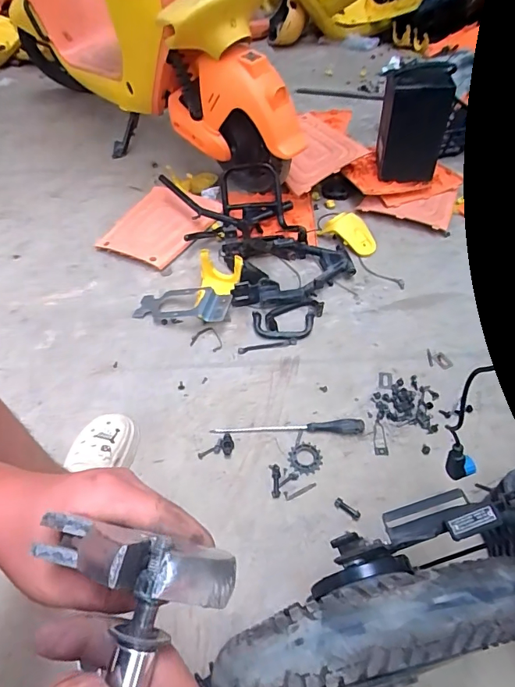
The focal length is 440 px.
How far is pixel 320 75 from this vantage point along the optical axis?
223.1cm

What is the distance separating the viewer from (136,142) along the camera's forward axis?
5.465ft

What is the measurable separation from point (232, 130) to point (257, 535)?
1.065 metres

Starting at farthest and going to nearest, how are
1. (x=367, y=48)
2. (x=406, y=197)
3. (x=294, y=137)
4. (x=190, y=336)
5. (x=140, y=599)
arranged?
(x=367, y=48) → (x=406, y=197) → (x=294, y=137) → (x=190, y=336) → (x=140, y=599)

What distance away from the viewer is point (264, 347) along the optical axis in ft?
3.445

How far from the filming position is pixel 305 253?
4.037ft

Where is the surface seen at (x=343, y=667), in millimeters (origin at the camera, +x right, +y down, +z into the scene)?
(70, 264, 359)

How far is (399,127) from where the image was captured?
1.247 metres

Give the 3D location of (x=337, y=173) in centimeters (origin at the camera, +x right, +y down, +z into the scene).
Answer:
(25.3, -53.7, 139.9)

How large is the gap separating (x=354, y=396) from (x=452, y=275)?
48.4 cm

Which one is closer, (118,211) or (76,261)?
(76,261)

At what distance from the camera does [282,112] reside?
117.1cm

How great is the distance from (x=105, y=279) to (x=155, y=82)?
0.641 meters

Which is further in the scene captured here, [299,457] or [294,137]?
[294,137]

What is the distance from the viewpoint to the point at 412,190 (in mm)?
1365

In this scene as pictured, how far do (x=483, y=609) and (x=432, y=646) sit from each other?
0.179ft

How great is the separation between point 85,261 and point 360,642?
3.906ft

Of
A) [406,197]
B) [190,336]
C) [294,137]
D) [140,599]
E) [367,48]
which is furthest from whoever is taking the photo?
[367,48]

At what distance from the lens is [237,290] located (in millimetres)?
1102

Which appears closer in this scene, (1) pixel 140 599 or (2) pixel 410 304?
(1) pixel 140 599

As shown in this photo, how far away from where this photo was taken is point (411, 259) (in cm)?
122.5

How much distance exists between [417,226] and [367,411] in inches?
25.81

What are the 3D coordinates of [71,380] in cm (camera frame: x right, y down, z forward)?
(-42.1, 8.4, 99.8)
